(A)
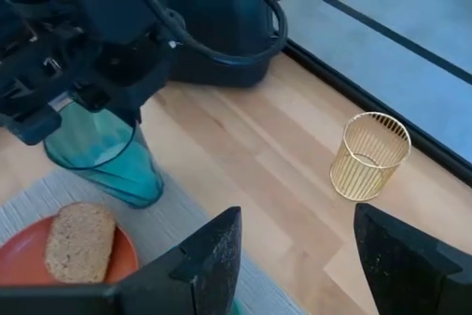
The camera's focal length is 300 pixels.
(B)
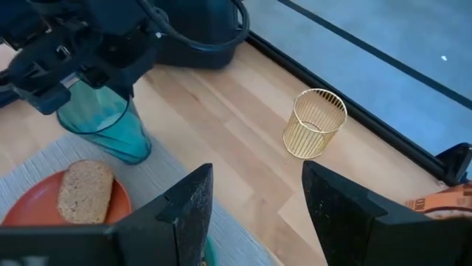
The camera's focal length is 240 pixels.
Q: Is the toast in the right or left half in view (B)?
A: left
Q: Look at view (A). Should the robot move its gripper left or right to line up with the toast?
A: left
